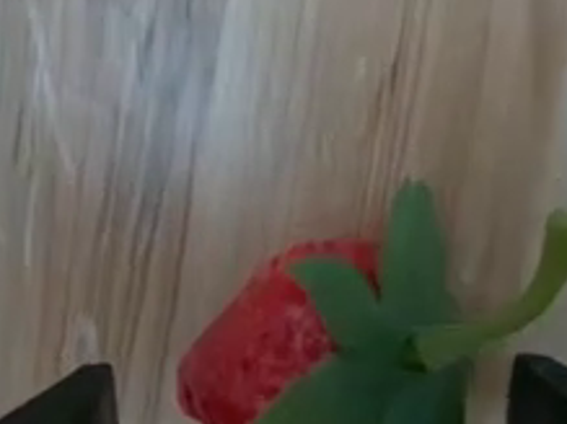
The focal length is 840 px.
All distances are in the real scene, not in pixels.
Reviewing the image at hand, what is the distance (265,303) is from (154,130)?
0.096 feet

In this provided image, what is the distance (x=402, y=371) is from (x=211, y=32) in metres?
0.051

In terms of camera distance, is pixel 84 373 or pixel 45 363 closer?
pixel 84 373

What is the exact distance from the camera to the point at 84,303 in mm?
119

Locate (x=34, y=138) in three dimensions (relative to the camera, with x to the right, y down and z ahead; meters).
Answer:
(-0.035, -0.010, 0.117)

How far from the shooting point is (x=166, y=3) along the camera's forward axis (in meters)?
0.113

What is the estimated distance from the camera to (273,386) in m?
0.100

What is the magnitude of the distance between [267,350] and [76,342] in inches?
1.32

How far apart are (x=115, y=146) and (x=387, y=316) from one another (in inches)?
1.73

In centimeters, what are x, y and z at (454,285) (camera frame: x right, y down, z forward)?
(2.3, 1.0, 11.3)

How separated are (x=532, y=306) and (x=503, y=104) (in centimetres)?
2.6

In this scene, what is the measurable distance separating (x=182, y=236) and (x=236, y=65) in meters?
0.024

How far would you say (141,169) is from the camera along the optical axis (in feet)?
0.380

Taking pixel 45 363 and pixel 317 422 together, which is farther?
pixel 45 363

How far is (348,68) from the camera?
0.366 ft

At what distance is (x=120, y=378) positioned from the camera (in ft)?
0.393

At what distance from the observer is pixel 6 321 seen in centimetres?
12.0

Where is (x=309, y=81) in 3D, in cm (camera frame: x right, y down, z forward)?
(0.3, -1.7, 11.2)

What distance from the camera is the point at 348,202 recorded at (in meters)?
0.113

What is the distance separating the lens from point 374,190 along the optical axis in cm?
11.3
